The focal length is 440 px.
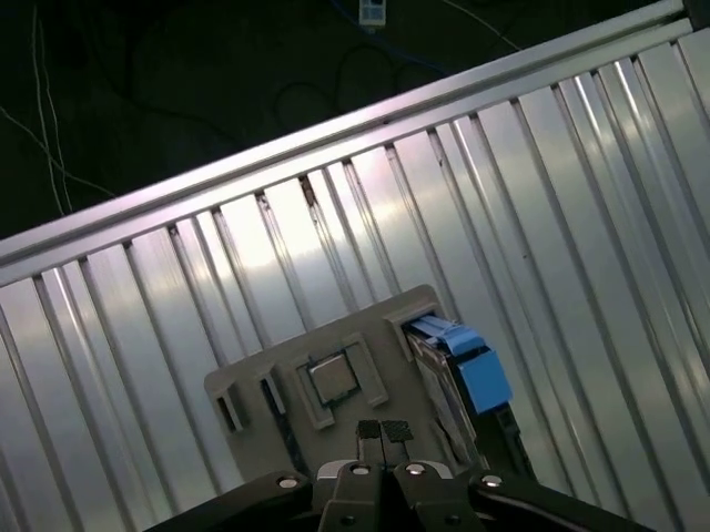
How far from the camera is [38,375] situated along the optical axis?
14.39 inches

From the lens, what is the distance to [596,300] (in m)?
0.39

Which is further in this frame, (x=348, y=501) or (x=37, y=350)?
(x=37, y=350)

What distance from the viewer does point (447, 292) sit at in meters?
0.38

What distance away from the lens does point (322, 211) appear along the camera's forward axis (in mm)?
381

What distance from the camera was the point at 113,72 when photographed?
3.912 ft

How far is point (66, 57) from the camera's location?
118.7 centimetres

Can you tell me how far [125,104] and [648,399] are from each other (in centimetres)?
132.5

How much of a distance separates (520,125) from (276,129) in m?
0.94

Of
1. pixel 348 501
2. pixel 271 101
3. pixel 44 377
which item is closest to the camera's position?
pixel 348 501

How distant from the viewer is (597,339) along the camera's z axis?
38.6cm

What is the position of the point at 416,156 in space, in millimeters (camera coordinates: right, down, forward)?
(56, -100, 385)

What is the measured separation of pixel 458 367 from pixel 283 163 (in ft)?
0.80

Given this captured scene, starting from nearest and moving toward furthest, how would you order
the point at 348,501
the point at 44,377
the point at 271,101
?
the point at 348,501 → the point at 44,377 → the point at 271,101

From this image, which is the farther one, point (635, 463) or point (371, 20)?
point (371, 20)

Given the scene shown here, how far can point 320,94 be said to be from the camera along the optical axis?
1.22 metres

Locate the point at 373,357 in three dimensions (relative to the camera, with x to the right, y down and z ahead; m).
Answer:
(0.017, 0.072, 0.367)

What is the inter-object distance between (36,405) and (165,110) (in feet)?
3.38

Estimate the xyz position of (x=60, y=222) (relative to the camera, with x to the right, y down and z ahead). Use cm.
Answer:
(-24.7, -4.1, 36.9)

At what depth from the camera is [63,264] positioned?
0.37 m

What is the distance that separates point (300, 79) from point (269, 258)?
99.5cm

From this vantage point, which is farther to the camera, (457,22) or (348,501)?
(457,22)

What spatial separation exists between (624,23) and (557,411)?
35.2cm
